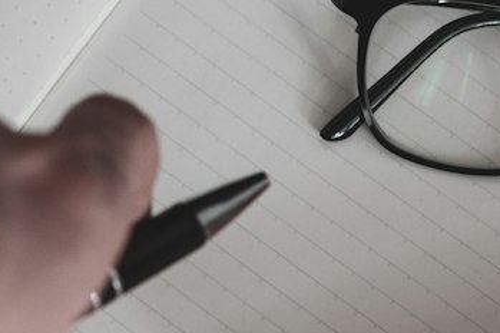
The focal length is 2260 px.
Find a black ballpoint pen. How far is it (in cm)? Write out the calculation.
Location: (175, 234)
Edges: (83, 313), (262, 174)
Span in the image = sqrt((262 - 83)**2 + (313 - 174)**2) = 227 px
Actual span ~ 4.1 cm
Distance from the camera = focal length * actual span / span in the image = 2260 * 4.1 / 227 = 40.8 cm
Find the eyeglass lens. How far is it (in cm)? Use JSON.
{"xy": [480, 85], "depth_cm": 46.8}
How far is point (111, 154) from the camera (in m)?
0.378
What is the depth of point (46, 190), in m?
0.367
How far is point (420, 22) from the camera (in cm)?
46.7
